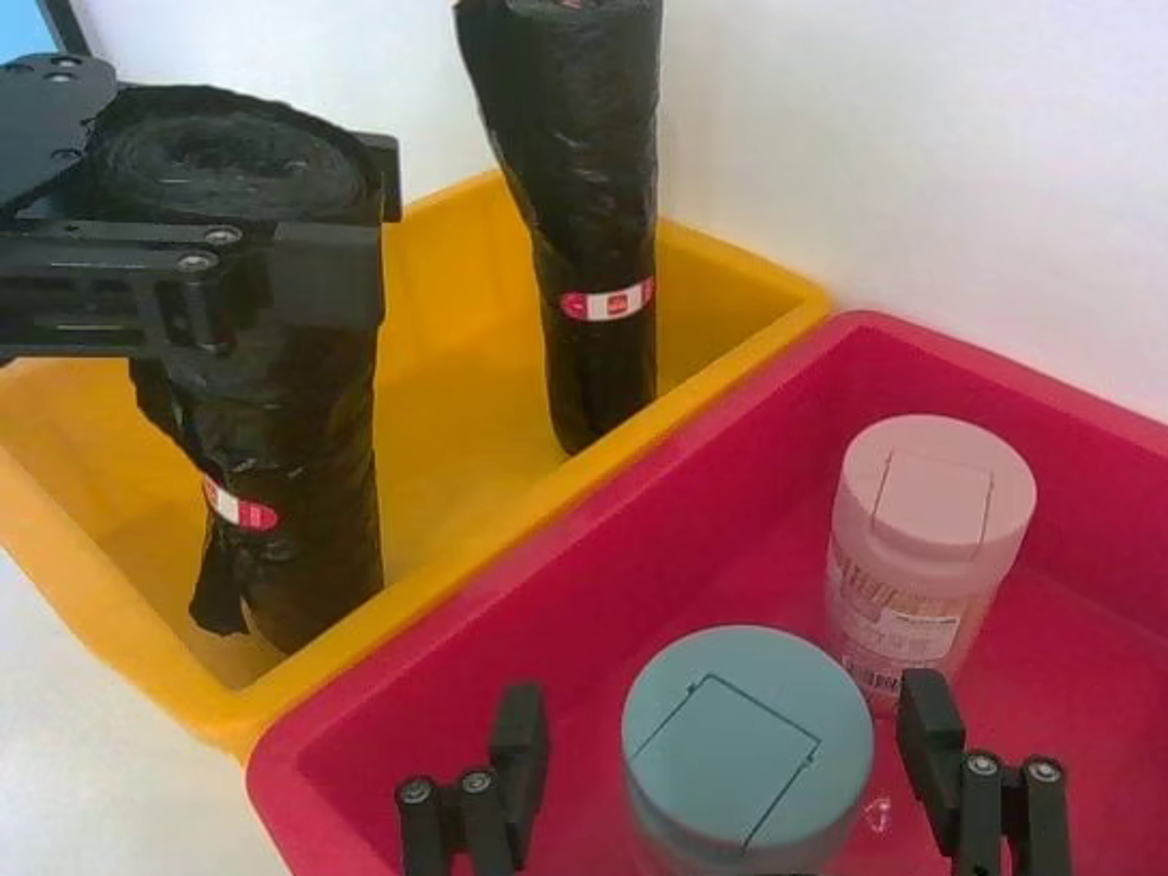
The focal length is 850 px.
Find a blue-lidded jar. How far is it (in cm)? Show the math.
Location: (740, 782)
Edges: (624, 749), (873, 749)
Size in the image = 873 − 624 = 249 px
Real size ≈ 4.5 cm
Depth = focal length × real size ÷ size in the image = 850 × 4.5 ÷ 249 = 15.4 cm
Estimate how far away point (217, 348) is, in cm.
14.2
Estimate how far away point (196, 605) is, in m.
0.24
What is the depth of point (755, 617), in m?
0.27
